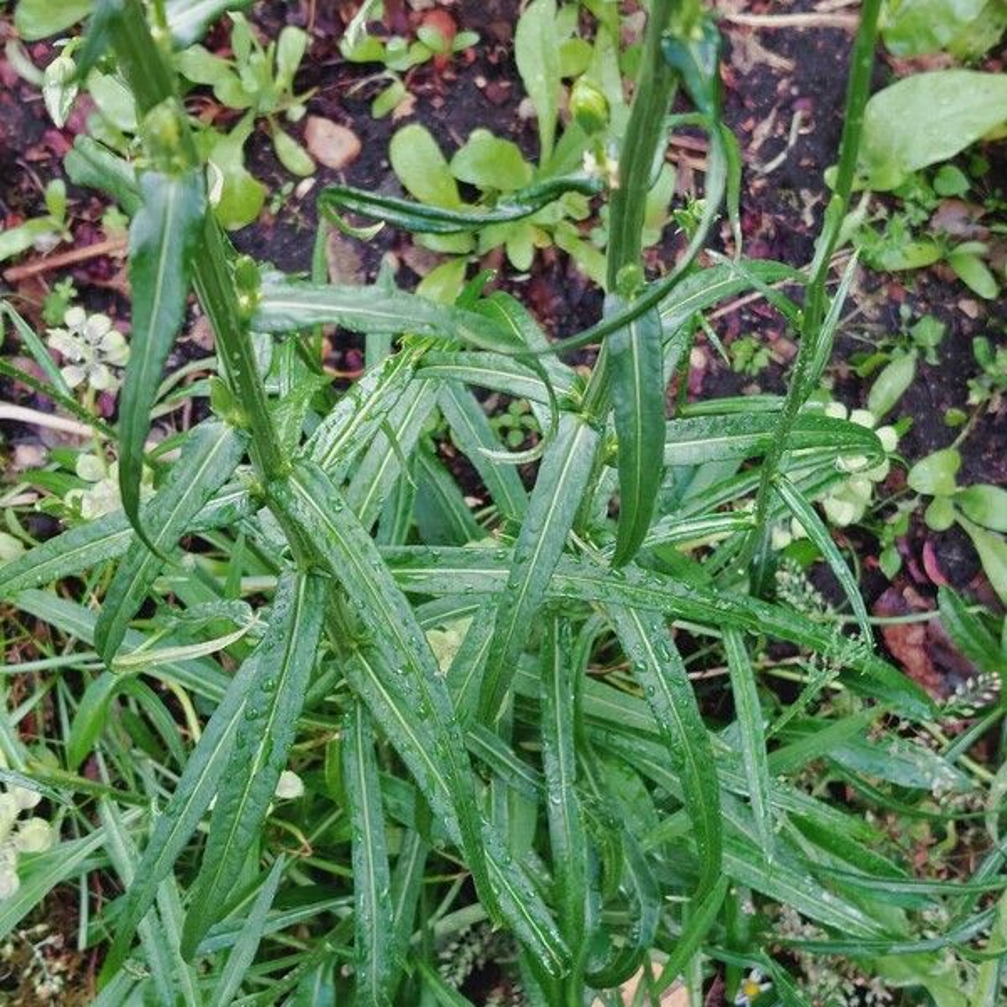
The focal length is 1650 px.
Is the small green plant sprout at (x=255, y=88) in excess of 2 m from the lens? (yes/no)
No.

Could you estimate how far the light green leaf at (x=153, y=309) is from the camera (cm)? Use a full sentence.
Measured from the camera, the light green leaf at (x=153, y=309) is 31.9 cm away.

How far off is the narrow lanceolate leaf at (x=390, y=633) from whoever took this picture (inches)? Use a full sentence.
The camera sees the narrow lanceolate leaf at (x=390, y=633) at a depth of 15.4 in.

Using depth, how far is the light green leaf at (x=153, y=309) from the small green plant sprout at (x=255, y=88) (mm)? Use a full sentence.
The segment joining the light green leaf at (x=153, y=309) and the small green plant sprout at (x=255, y=88) has a length of 375 mm.

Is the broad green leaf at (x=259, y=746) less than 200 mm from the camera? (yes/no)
No.

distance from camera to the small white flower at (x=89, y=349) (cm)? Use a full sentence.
The z-distance from the camera to the small white flower at (x=89, y=349) is 52.5 cm.

